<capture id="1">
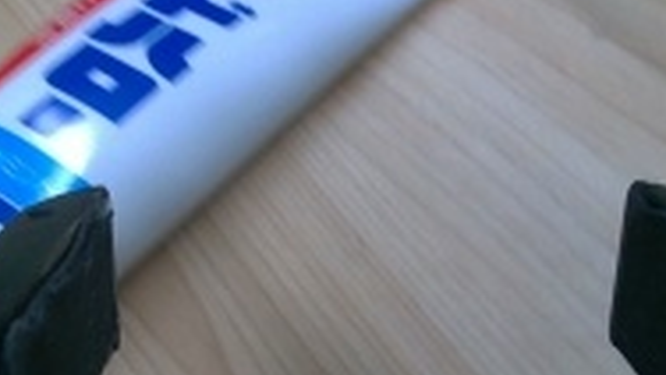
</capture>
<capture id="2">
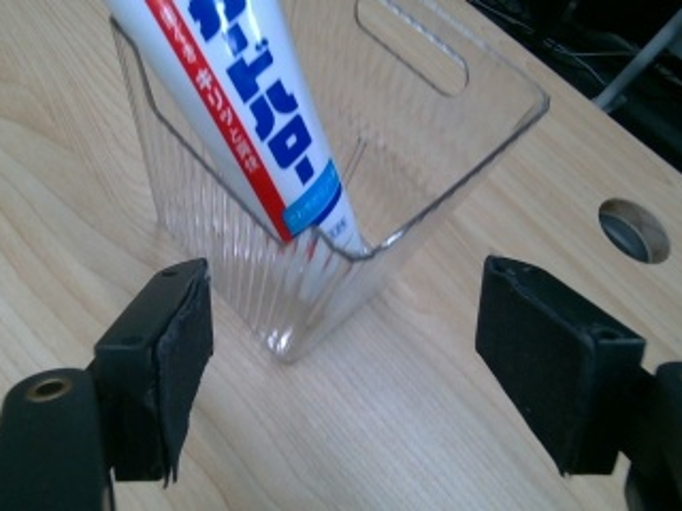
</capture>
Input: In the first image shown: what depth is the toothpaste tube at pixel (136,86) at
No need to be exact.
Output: 0.15 meters
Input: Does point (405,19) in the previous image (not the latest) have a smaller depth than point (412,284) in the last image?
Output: Yep
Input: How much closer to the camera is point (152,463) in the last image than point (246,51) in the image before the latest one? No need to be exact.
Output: 0.09 meters
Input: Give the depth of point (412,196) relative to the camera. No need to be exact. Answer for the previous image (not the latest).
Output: 0.16 meters
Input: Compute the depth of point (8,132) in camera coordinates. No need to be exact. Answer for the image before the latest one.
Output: 0.15 meters
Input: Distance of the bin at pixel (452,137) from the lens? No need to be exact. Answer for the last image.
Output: 0.18 meters
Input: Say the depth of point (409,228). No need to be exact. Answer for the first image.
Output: 0.16 meters
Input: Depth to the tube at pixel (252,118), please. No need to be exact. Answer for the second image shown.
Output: 0.15 meters
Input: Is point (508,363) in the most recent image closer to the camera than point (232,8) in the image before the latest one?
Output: Yep
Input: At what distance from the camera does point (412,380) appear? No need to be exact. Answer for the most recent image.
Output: 0.22 meters
